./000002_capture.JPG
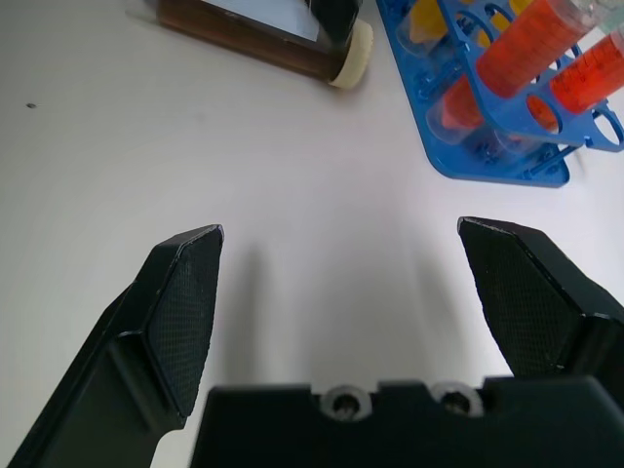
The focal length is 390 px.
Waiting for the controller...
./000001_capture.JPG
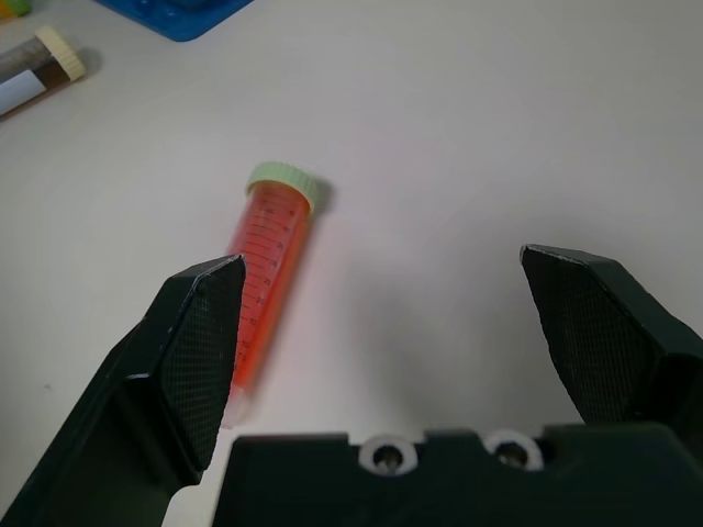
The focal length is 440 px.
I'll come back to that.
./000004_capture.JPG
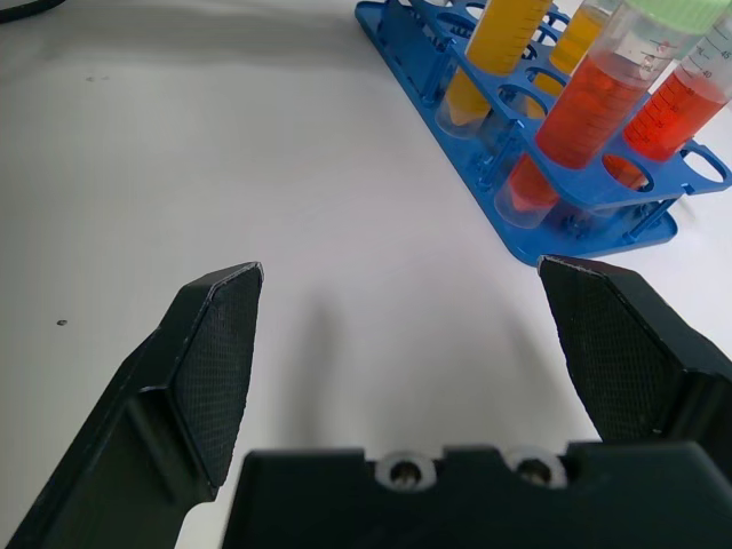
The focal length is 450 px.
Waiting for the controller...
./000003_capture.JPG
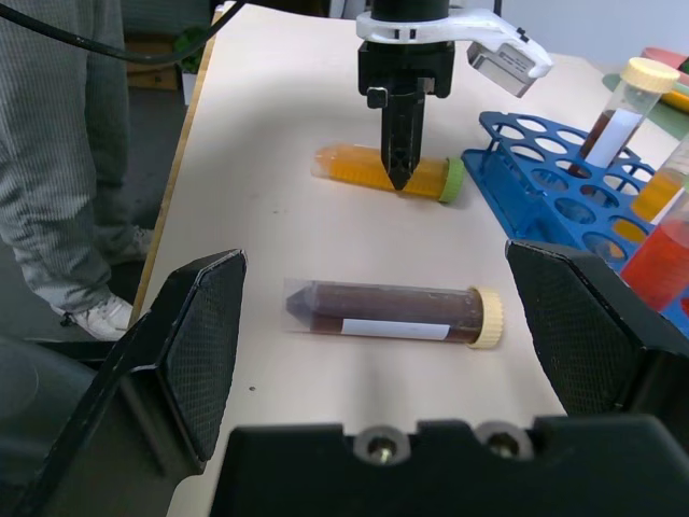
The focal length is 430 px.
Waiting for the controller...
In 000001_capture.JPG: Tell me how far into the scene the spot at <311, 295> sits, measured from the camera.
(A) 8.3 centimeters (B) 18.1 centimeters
(B)

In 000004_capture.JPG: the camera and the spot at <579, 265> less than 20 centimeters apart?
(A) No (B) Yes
(B)

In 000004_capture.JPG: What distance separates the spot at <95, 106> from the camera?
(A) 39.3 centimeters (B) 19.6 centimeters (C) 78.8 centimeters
(B)

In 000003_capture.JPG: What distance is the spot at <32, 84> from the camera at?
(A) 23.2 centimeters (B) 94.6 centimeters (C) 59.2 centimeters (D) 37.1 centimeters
(C)

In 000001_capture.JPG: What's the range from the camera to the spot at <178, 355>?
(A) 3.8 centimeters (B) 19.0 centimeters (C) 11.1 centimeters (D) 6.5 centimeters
(D)

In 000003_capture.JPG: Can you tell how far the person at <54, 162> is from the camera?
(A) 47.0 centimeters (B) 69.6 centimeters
(B)

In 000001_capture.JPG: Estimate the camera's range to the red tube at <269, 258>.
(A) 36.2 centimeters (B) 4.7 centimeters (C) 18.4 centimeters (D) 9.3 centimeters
(C)

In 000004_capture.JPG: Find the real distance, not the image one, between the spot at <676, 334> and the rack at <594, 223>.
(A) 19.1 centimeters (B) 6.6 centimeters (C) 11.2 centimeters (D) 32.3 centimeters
(A)

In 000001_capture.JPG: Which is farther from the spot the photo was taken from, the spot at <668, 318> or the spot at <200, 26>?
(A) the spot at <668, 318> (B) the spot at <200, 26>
(B)

